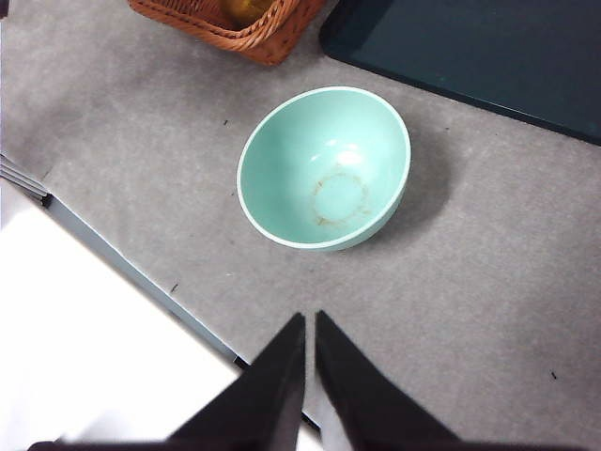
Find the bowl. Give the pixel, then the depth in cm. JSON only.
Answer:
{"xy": [324, 168], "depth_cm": 33.1}

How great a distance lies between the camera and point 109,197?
0.41 m

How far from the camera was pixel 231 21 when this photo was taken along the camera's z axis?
39.2 cm

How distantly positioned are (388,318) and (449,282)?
0.154 feet

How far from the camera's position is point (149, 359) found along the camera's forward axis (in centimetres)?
33.1

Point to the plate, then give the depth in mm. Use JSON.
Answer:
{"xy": [488, 56], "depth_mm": 326}

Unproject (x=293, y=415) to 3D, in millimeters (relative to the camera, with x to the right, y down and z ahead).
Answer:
(-3, 43, 95)

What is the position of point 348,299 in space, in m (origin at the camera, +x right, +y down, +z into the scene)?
(0.029, 0.053, 0.298)

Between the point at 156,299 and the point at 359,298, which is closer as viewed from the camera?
the point at 359,298

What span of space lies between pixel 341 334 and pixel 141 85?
42.8 cm

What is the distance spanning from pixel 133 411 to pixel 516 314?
278mm

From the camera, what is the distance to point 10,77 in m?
0.54

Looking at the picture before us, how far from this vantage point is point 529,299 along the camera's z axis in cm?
26.1

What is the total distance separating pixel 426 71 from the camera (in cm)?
33.9

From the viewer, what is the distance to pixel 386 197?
0.961 ft

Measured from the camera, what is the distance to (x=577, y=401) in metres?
0.23

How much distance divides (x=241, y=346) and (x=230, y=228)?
9.6 cm

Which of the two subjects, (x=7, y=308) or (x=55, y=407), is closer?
(x=55, y=407)

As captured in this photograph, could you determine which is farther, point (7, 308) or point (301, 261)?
point (7, 308)
